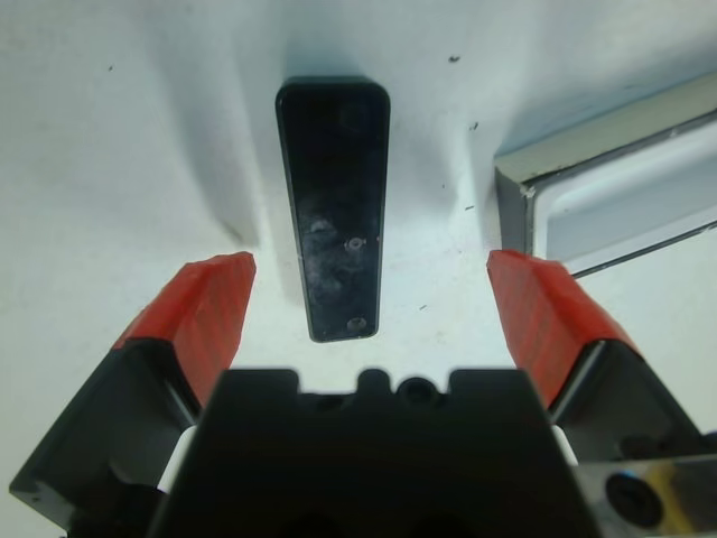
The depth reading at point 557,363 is 3.2 in.
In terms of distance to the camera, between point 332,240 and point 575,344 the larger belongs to point 332,240.
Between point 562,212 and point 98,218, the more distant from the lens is point 562,212.
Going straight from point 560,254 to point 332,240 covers 3.2 in.
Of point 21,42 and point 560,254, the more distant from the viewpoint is point 560,254.
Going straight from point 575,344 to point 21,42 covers 5.6 in.
